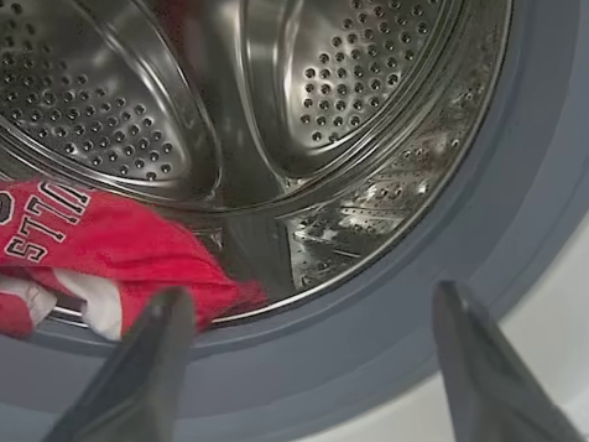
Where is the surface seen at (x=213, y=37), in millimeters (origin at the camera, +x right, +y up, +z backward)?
(-61, 140, -462)

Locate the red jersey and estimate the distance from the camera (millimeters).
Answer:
(64, 248), 280 millimeters

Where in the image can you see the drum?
[76, 56]

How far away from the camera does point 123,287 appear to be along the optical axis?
0.944 feet

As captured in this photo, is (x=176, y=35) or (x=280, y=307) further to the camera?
(x=176, y=35)

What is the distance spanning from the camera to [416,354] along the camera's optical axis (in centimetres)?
24.5

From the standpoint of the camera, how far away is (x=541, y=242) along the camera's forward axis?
0.217 meters

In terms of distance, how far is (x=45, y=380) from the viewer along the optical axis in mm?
264

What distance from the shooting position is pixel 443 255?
0.809ft

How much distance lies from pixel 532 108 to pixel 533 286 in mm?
72

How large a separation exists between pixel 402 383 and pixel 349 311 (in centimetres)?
3.9

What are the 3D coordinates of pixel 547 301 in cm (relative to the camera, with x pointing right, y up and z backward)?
(10.0, -3.2, -23.9)

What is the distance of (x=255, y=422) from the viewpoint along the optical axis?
0.258 metres

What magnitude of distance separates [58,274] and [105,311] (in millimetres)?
28

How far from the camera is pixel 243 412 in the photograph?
256 millimetres

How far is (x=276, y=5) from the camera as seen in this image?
17.88 inches

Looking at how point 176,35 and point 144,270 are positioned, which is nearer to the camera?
point 144,270

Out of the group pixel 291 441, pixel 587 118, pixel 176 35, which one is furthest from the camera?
pixel 176 35

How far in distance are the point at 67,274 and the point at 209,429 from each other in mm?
98
